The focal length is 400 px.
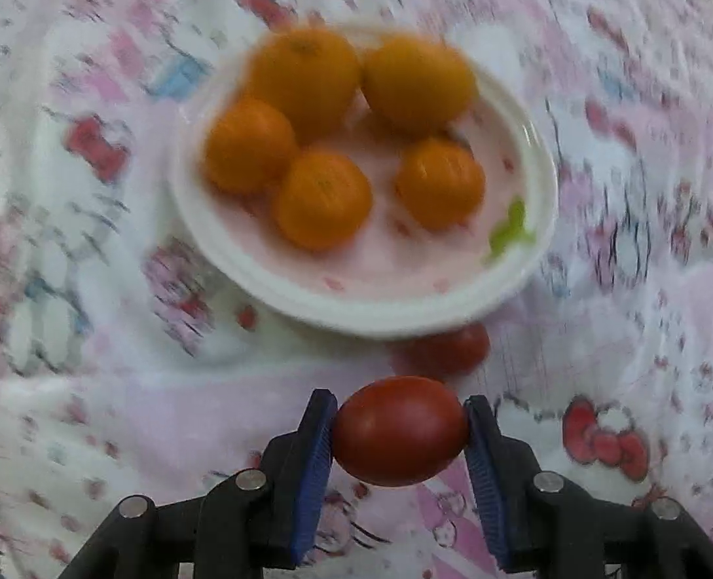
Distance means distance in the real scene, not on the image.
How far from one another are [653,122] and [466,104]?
0.20 m

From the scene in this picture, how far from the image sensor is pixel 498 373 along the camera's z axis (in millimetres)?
183

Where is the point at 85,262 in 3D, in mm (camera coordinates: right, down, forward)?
(-121, -13, 150)

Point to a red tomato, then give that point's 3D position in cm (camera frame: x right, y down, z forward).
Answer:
[399,429], at (1.0, 3.6, 9.9)

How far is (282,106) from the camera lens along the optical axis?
0.18 m

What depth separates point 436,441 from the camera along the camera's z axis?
99 mm

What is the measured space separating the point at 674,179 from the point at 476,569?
0.31 m

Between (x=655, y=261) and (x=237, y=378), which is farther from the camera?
(x=655, y=261)

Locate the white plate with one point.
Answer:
[516, 282]

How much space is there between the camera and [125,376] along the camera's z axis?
0.481ft

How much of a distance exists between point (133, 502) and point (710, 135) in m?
0.47

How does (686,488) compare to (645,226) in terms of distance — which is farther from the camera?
(645,226)

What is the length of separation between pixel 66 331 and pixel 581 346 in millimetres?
249

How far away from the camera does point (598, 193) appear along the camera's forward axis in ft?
0.69

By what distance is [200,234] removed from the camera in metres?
0.16

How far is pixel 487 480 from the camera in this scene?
82 mm

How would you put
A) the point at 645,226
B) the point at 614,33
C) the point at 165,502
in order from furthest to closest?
the point at 614,33 > the point at 645,226 > the point at 165,502

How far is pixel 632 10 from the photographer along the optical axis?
0.29 meters

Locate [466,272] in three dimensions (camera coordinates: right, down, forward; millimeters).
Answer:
(51, -8, 185)
